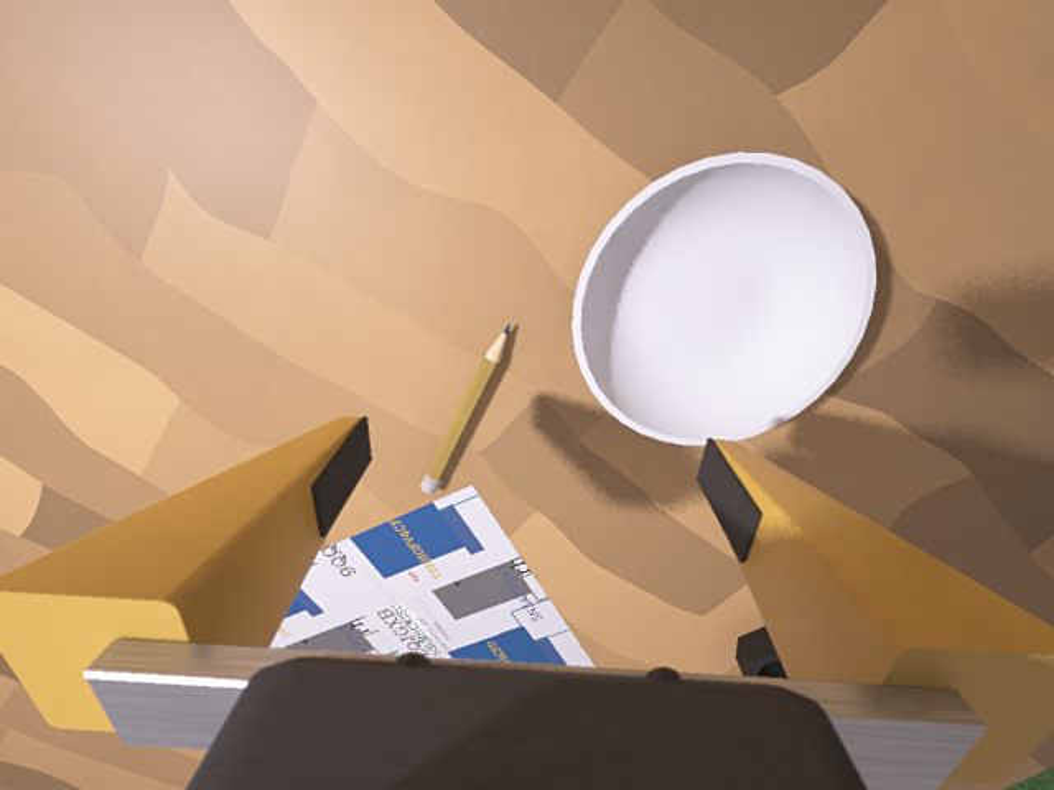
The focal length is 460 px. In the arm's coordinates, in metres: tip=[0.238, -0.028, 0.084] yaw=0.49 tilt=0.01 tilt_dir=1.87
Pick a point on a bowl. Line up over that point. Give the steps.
Bowl: pixel (723, 298)
Going straight down, the gripper lands at: (536, 363)
Gap right in the picture: about 0.075 m
Gap up in the picture: about 0.035 m
Picture right, in the arm's axes = (cos(yaw), sin(yaw)) = (cos(0.49), sin(0.49)) = (0.882, 0.471)
Picture up, in the arm's axes = (-sin(yaw), cos(yaw)) = (-0.471, 0.882)
Move = gap right * picture right + gap up * picture up = 0.075 * (0.882, 0.471) + 0.035 * (-0.471, 0.882) = (0.050, 0.066) m
New position = tip + move = (0.238, -0.028) + (0.050, 0.066) = (0.288, 0.038) m
Length of the move = sqrt(0.050^2 + 0.066^2) = 0.083 m
Lined up before the move (within 0.02 m)? 0.083 >= 0.02, so no
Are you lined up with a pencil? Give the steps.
Pencil: pixel (465, 413)
Going straight down, the gripper lands at: (536, 363)
Gap right in the picture: about -0.032 m
Gap up in the picture: about -0.024 m
Picture right, in the arm's axes = (cos(yaw), sin(yaw)) = (cos(0.49), sin(0.49)) = (0.882, 0.471)
Picture up, in the arm's axes = (-sin(yaw), cos(yaw)) = (-0.471, 0.882)
Move = gap right * picture right + gap up * picture up = -0.032 * (0.882, 0.471) + (-0.024) * (-0.471, 0.882) = (-0.017, -0.036) m
New position = tip + move = (0.238, -0.028) + (-0.017, -0.036) = (0.221, -0.064) m
Length of the move = sqrt((-0.017)^2 + (-0.036)^2) = 0.040 m
Lined up (within 0.02 m)? 0.040 >= 0.02, so no
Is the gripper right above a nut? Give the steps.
Nut: pixel (758, 654)
Going straight down, the gripper lands at: (536, 363)
Gap right in the picture: about 0.139 m
Gap up in the picture: about -0.165 m
Picture right, in the arm's axes = (cos(yaw), sin(yaw)) = (cos(0.49), sin(0.49)) = (0.882, 0.471)
Picture up, in the arm's axes = (-sin(yaw), cos(yaw)) = (-0.471, 0.882)
Move = gap right * picture right + gap up * picture up = 0.139 * (0.882, 0.471) + (-0.165) * (-0.471, 0.882) = (0.200, -0.080) m
New position = tip + move = (0.238, -0.028) + (0.200, -0.080) = (0.438, -0.108) m
Length of the move = sqrt(0.200^2 + (-0.080)^2) = 0.215 m
Lined up (within 0.02 m)? 0.215 >= 0.02, so no
